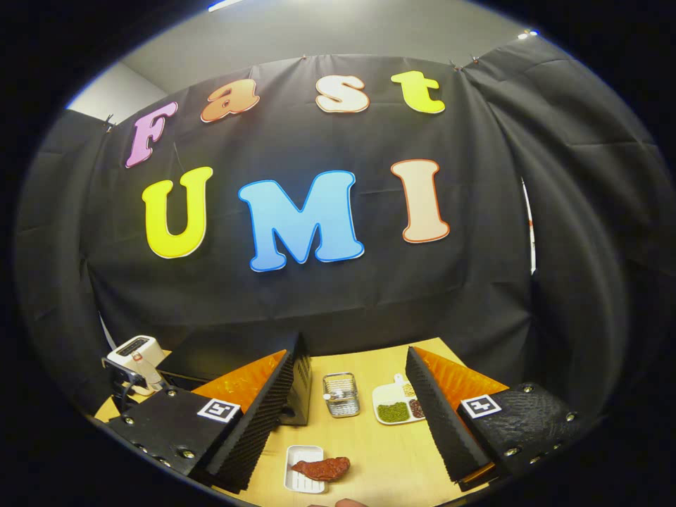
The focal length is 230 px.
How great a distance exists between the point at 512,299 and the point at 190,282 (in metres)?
1.103

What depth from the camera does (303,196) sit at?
62.5 centimetres

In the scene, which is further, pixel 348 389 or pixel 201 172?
pixel 201 172

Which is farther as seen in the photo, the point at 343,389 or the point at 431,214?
the point at 431,214

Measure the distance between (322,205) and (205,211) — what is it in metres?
0.369

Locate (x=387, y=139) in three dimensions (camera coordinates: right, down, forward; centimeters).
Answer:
(15.4, -41.1, 62.2)

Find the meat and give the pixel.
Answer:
(321, 467)

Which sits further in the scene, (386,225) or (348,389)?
(386,225)

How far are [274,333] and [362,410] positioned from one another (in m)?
0.310

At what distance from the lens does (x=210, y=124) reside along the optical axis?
1.879 ft

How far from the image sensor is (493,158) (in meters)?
0.587

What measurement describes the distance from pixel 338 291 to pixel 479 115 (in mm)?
914

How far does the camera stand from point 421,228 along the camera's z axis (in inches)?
25.51

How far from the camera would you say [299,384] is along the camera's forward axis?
0.412 meters

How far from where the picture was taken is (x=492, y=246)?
0.623m

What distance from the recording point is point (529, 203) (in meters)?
0.535

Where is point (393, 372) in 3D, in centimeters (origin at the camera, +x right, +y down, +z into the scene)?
(15.4, 37.6, 53.3)

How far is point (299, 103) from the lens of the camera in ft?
1.951
